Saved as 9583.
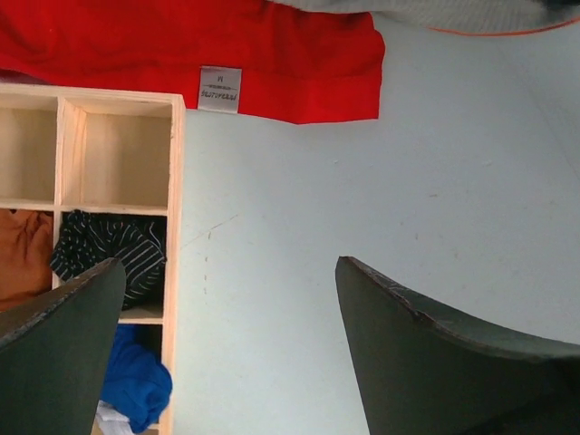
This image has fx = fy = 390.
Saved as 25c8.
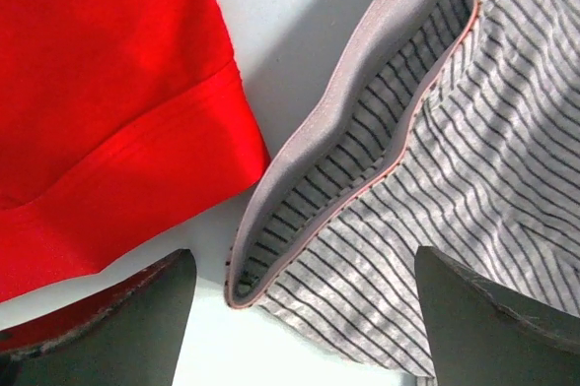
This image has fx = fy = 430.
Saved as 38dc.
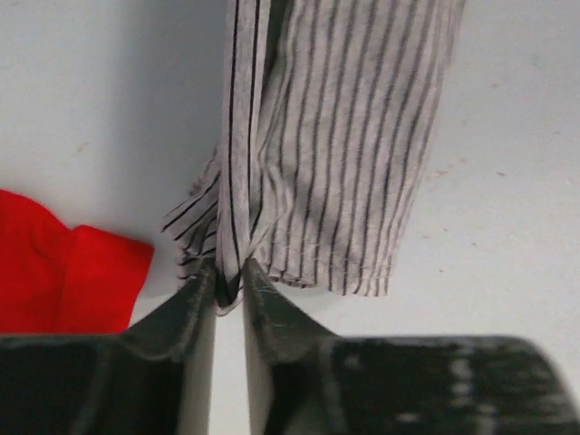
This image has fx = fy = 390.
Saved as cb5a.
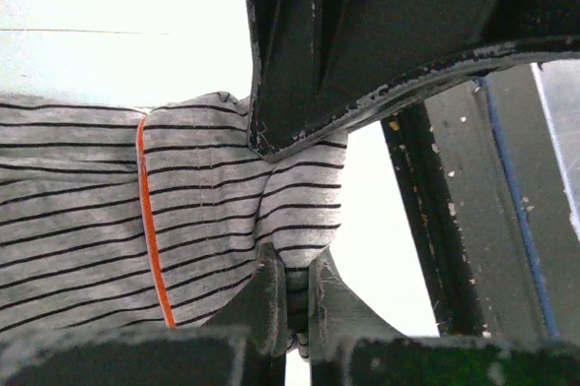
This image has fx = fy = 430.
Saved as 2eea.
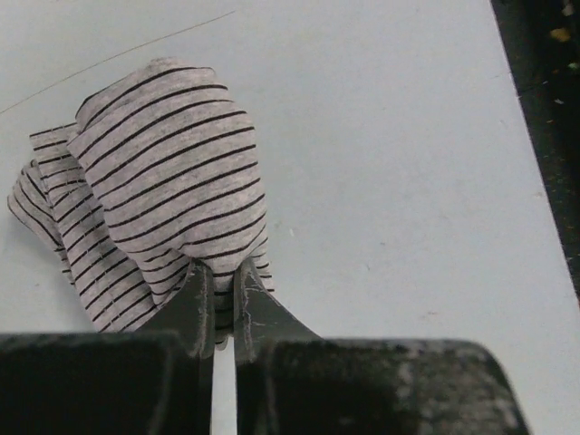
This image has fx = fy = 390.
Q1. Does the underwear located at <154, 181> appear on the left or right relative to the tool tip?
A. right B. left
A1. B

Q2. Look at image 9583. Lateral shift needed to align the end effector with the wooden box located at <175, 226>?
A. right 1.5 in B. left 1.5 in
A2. B

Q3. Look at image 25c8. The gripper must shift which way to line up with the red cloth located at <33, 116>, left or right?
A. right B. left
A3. B

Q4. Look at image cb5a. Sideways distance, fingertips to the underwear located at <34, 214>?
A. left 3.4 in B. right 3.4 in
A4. A

